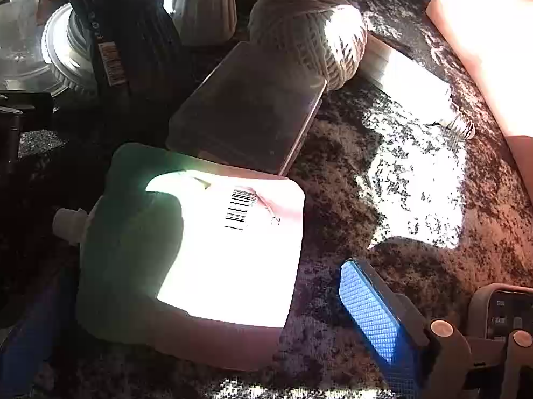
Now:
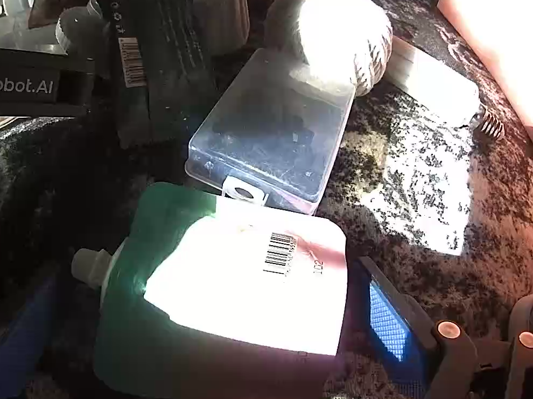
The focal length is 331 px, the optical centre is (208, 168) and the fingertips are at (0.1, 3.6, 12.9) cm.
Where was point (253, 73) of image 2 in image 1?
[232, 64]
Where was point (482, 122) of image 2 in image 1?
[452, 121]
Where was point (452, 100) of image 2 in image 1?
[423, 98]
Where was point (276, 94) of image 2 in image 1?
[252, 83]
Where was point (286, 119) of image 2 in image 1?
[259, 105]
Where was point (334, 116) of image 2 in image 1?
[304, 105]
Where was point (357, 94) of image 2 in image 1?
[329, 87]
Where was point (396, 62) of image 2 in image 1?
[372, 61]
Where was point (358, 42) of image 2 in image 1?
[331, 39]
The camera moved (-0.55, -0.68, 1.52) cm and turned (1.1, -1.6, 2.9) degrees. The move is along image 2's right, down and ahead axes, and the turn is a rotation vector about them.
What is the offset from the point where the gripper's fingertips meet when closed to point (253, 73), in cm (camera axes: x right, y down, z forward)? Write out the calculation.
Match in image 1: (232, 64)
Lens distortion: small
Without the rotation = (232, 64) rotated by (-1.1, 1.6, -2.9) degrees = (236, 69)
Disparity in x = 236 - 253 = -17 px
Pixels from centre = 236 - 208 = 28 px
Depth = (focal length * move right - pixels from centre * move ahead) / disparity = (331 * (-0.55) - 28 * 1.52) / (-17) = (-182.05 - 42.56) / (-17) = -224.61 / (-17) = 13.2 cm
Right of the camera = (x - centre x) * depth / focal length = (253 - 208) * 13.2 / 331 = 1.8 cm
Down from the camera = (y - centre y) * depth / focal length = (73 - 168) * 13.2 / 331 = -3.8 cm
Offset = (right, down, depth) - fingertips = (1.8, -3.8, 13.2) - (0.1, 3.6, 12.9) = (1.7, -7.4, 0.3) cm
Between the fingers? no
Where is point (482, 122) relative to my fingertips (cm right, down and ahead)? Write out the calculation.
Match in image 1: (452, 121)
Lens distortion: too large to triangulate
Depth by eye ≈ 13.8 cm
Right of the camera ≈ 15.5 cm
Down from the camera ≈ -2.6 cm
Offset = (right, down, depth) - fingertips = (15.5, -2.6, 13.8) - (0.1, 3.6, 12.9) = (15.4, -6.2, 0.9) cm
Between the fingers? no
